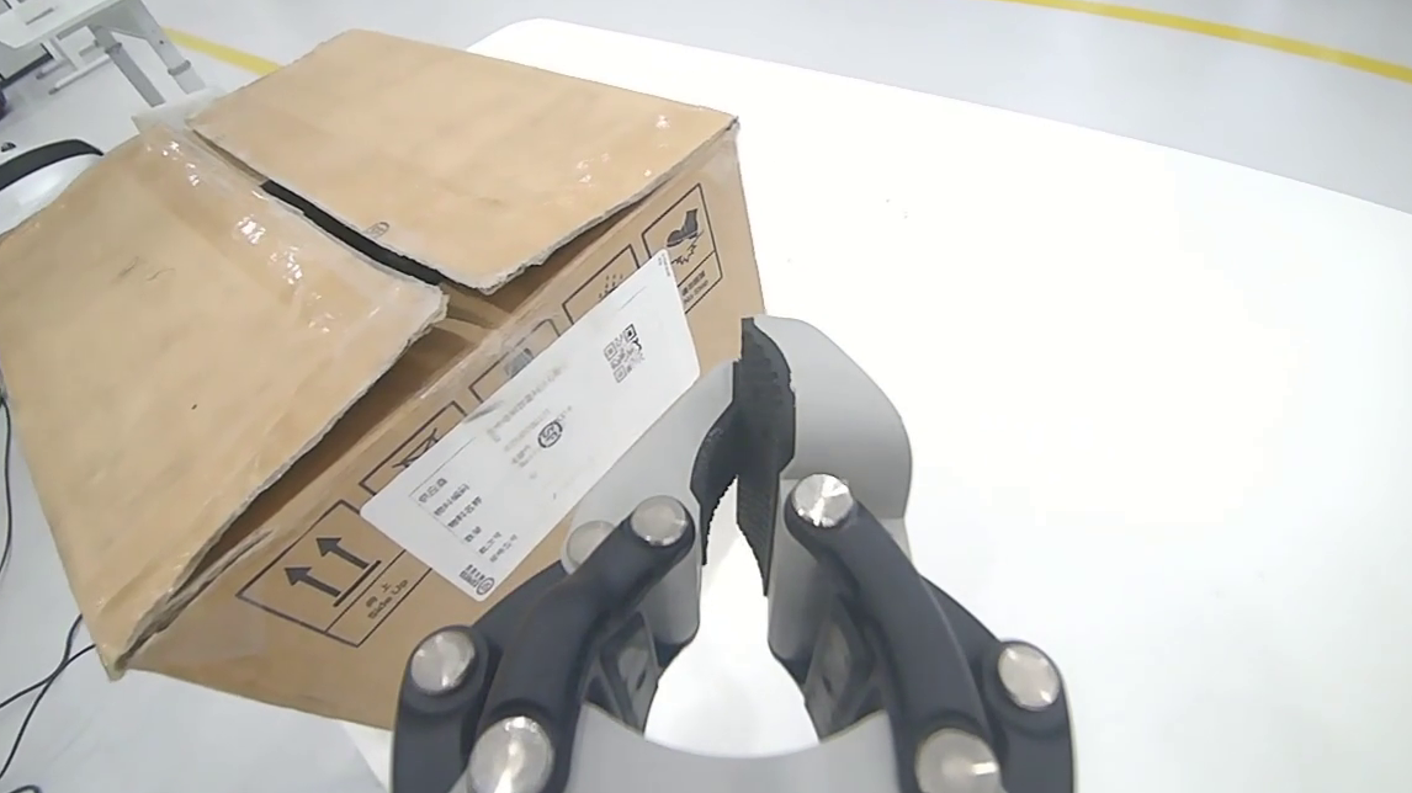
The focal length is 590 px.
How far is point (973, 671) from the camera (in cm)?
7.0
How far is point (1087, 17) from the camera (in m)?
1.761
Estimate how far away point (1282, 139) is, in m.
1.319
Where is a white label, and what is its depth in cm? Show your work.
Position in the image: (536, 443)
Opposite edges: (418, 557), (687, 322)
Size in the image = √((687 − 418)² + (557 − 322)²) = 357 px
Physical size ≈ 12.8 cm
Depth = focal length × physical size ÷ size in the image = 590 × 12.8 ÷ 357 = 21.2 cm
